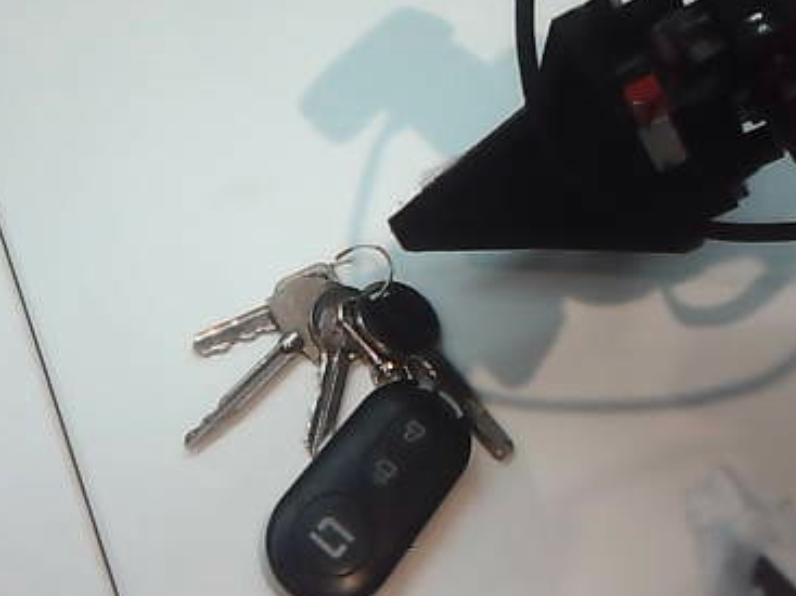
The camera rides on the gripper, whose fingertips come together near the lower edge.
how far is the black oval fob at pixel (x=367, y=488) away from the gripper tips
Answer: About 17.7 cm
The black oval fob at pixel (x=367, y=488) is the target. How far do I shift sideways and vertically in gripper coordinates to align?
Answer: 0.8 cm to the left; 12.3 cm down
